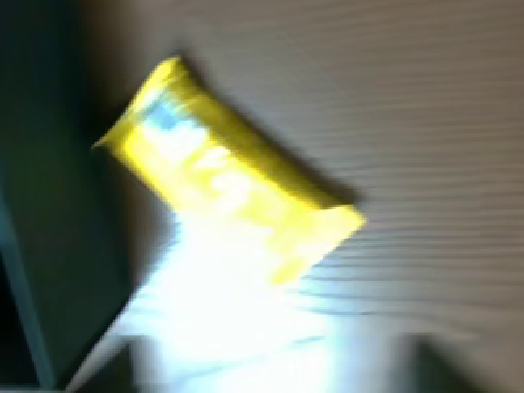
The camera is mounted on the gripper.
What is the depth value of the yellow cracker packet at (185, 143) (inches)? 9.5 in
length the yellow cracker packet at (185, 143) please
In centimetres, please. 11.6 cm
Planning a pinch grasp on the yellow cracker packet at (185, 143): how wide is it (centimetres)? 4.8 cm
